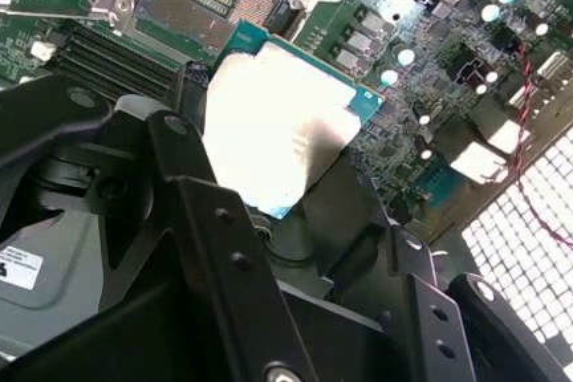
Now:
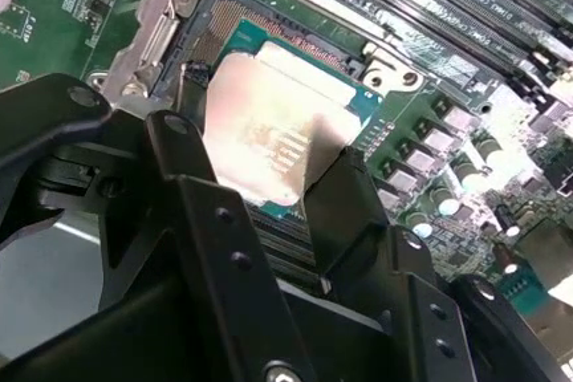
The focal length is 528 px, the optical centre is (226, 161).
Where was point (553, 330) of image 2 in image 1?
[461, 205]
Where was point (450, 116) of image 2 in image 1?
[366, 20]
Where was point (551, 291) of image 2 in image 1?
[452, 164]
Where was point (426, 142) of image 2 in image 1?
[350, 43]
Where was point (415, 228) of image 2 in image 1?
hidden
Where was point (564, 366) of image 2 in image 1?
[466, 229]
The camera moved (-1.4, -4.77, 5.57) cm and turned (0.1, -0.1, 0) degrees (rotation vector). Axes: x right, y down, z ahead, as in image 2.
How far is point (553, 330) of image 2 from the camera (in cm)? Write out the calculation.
In image 1: (461, 205)
Lens distortion: small
Without the rotation = (461, 205) rotated by (-0.1, 0.1, 0) degrees = (462, 206)
Parallax in y = 206 - 330 = -124 px
Pixels from centre = 206 - 161 = 45 px
Depth = (focal length × move down - pixels from centre × move ahead) / parallax = (528 × (-4.77) - 45 × 5.57) / (-124) = (-2518.56 - 250.65) / (-124) = -2769.21 / (-124) = 22.3 cm
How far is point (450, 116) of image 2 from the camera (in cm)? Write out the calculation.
In image 1: (366, 20)
Lens distortion: small
Without the rotation = (366, 20) rotated by (-0.1, 0.1, 0) degrees = (367, 21)
Parallax in y = 21 - 116 = -95 px
Pixels from centre = 21 - 161 = -140 px
Depth = (focal length × move down - pixels from centre × move ahead) / parallax = (528 × (-4.77) - (-140) × 5.57) / (-95) = (-2518.56 - (-779.8)) / (-95) = -1738.76 / (-95) = 18.3 cm
